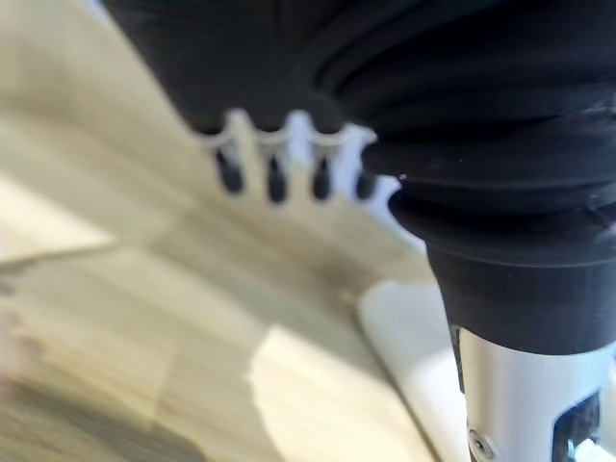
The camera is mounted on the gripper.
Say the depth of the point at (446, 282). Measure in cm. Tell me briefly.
The point at (446, 282) has a depth from the camera of 8.3 centimetres.
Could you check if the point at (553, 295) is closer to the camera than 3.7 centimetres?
No
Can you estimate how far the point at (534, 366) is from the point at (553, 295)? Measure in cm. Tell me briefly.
The distance separating the point at (553, 295) and the point at (534, 366) is roughly 2.4 centimetres.
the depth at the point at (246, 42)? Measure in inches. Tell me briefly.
The camera sees the point at (246, 42) at a depth of 2.7 inches.
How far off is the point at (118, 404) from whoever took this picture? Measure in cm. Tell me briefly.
The depth of the point at (118, 404) is 12.3 centimetres.
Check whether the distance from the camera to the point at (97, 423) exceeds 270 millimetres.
No
